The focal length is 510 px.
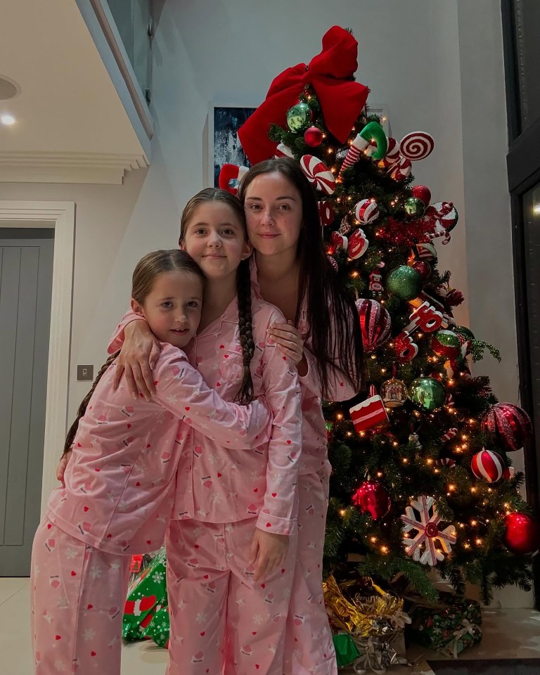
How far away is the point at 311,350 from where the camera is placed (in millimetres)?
1251

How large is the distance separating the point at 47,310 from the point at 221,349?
2270 millimetres

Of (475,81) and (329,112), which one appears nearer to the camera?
(329,112)

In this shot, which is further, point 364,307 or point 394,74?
point 394,74

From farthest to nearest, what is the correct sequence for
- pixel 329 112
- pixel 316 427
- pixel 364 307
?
pixel 329 112 > pixel 364 307 > pixel 316 427

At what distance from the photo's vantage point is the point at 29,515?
290 cm

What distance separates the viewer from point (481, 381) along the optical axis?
80.9 inches

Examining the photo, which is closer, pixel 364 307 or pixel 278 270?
pixel 278 270

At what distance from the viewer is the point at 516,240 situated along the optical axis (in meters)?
2.62

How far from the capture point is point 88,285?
9.43 feet

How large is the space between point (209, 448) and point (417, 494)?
1043 millimetres

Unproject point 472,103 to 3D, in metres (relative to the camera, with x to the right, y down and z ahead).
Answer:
(1.08, -1.25, 2.73)

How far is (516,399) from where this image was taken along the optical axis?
99.4 inches

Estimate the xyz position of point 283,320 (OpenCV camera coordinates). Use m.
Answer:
(0.03, -0.04, 1.19)

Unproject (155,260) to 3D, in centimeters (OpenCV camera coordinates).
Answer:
(-26, -17, 115)

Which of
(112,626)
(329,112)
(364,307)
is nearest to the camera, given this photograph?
(112,626)

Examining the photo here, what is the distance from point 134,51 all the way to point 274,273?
2022 millimetres

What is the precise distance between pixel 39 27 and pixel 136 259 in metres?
1.23

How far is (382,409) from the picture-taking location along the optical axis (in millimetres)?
1746

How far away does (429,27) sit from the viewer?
3.06 m

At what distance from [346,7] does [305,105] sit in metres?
1.45

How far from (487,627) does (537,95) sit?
2.52 meters

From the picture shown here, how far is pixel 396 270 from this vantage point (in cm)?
190
